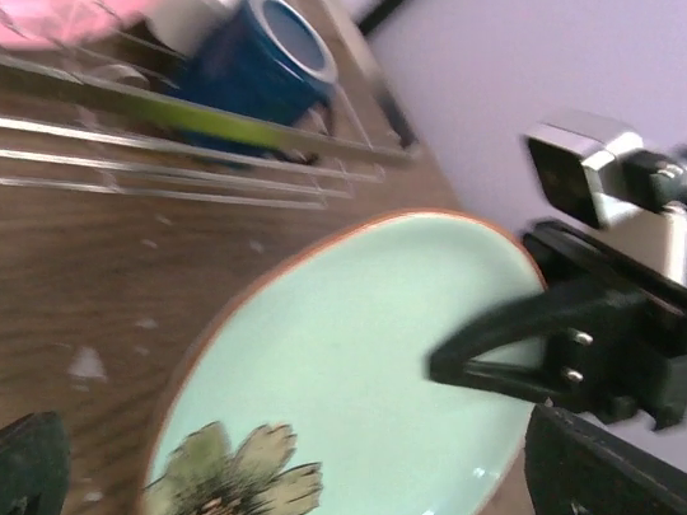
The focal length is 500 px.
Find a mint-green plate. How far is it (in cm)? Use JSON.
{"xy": [305, 444], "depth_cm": 20.9}
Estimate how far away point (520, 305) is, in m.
0.217
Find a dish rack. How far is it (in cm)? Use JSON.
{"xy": [85, 98], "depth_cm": 17.8}
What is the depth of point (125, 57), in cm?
36.2
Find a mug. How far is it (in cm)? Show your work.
Location: (263, 66)
Edges: (205, 40), (336, 73)
Apparent span = √((336 − 205)² + (73 − 40)²) = 135 px
True span ≈ 8.7 cm
Depth = focal length × true span / apparent span = 500 × 8.7 / 135 = 32.2 cm
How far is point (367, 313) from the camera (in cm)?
19.8
